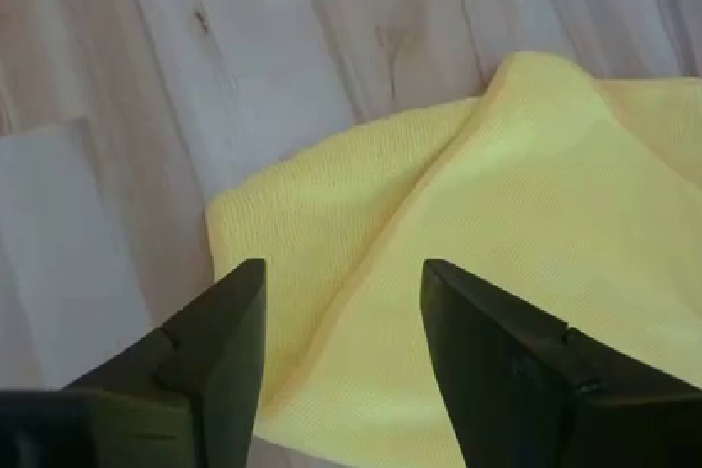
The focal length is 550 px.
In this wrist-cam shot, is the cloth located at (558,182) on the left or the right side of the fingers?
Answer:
Right.
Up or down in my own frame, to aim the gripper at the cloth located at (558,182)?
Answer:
Down.
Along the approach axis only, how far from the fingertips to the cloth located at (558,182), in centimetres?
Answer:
15.0 centimetres.
